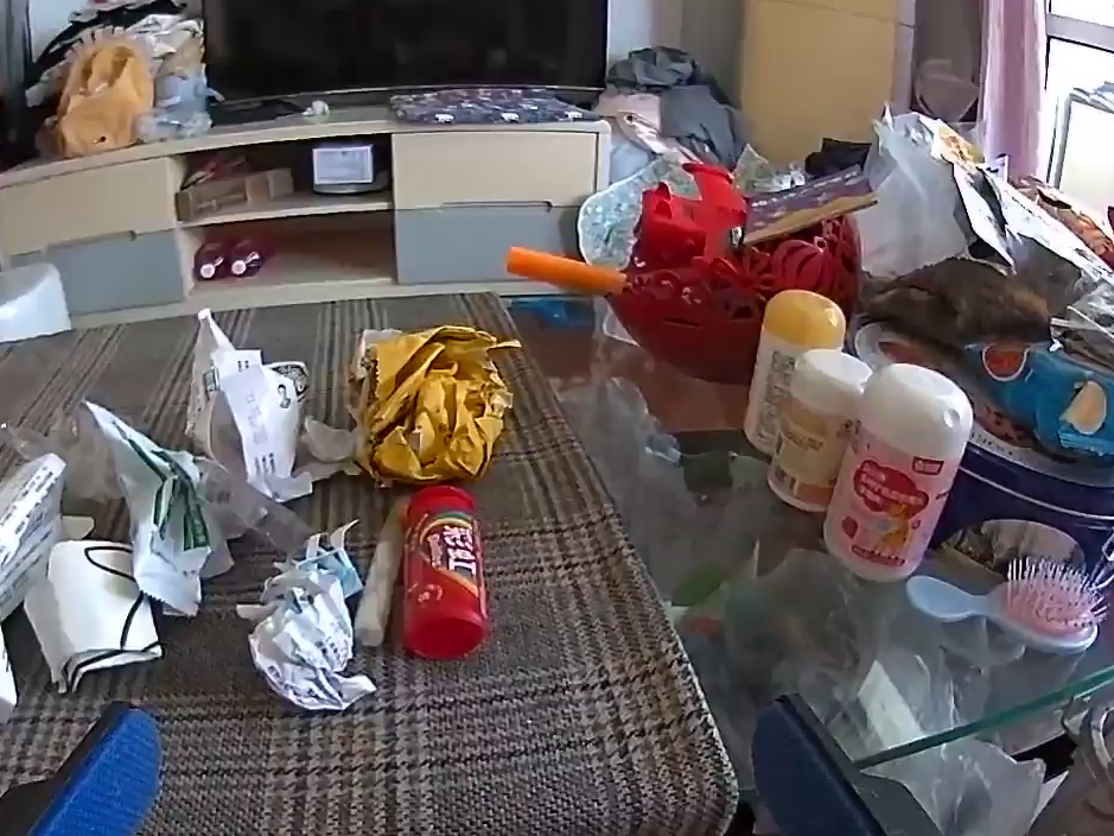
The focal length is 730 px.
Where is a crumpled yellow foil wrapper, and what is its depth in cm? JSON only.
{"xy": [433, 404], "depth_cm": 37.8}
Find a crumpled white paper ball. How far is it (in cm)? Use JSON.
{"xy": [312, 626], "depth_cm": 26.7}
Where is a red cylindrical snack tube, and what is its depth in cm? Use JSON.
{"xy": [444, 572], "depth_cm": 30.7}
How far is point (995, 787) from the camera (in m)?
0.258
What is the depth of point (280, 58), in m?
1.640
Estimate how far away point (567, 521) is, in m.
0.380
